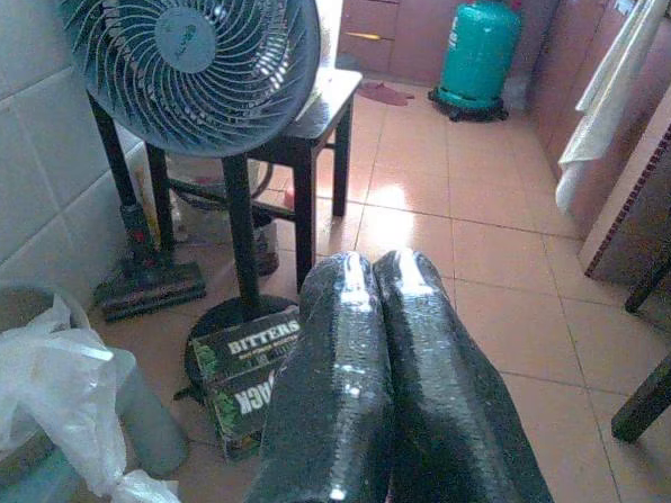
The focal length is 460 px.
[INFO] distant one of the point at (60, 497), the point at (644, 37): the point at (644, 37)
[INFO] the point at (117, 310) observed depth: 0.953 m
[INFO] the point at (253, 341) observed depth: 0.789 m
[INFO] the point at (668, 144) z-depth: 0.941 m
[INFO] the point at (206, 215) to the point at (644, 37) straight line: 1.089 m
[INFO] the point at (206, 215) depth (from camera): 1.094 m
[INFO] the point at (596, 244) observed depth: 1.149 m
